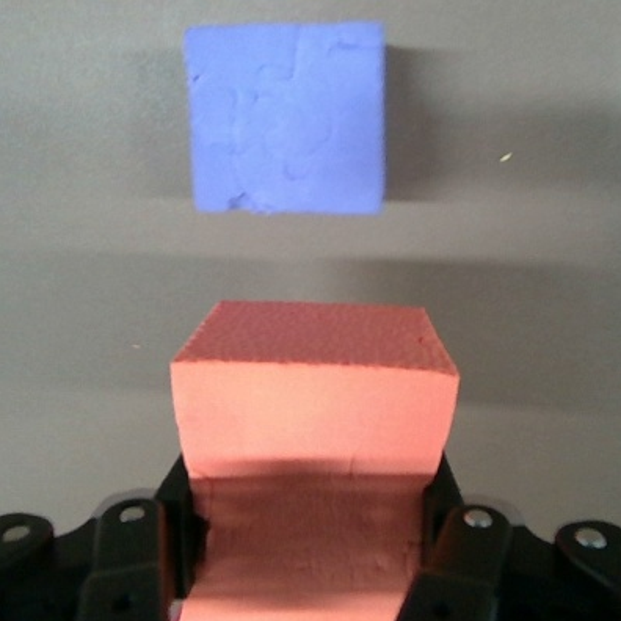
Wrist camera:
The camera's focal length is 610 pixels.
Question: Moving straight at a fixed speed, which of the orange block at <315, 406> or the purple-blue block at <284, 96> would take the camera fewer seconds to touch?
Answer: The orange block

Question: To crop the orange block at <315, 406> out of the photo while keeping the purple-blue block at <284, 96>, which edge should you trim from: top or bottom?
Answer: Bottom

